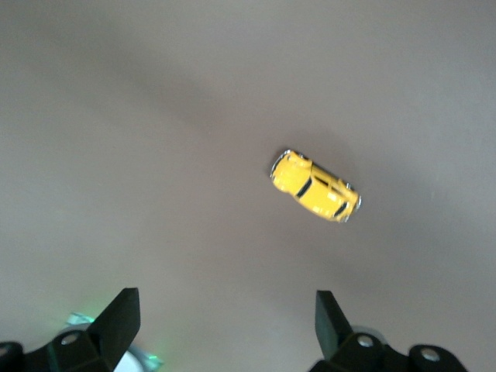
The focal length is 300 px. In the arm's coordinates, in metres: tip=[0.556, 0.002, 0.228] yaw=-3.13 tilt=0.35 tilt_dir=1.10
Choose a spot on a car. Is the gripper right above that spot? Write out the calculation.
Car: pixel (315, 186)
Where the gripper would land: (270, 159)
Offset right in the image ≈ 0.054 m
Offset up in the image ≈ -0.018 m
Image right, in the arm's axes = (cos(yaw), sin(yaw)) = (cos(-3.13), sin(-3.13)) = (-1.000, -0.012)
Image up, in the arm's axes = (-sin(yaw), cos(yaw)) = (0.012, -1.000)
Move = offset right · image right + offset up · image up = 0.054 · (-1.000, -0.012) + (-0.018) · (0.012, -1.000) = (-0.054, 0.017) m
New position = tip + move = (0.556, 0.002) + (-0.054, 0.017) = (0.502, 0.019) m
Distance to move = √((-0.054)² + 0.017²) = 0.057 m
Lined up (within 0.02 m)? 0.057 ≥ 0.02, so no
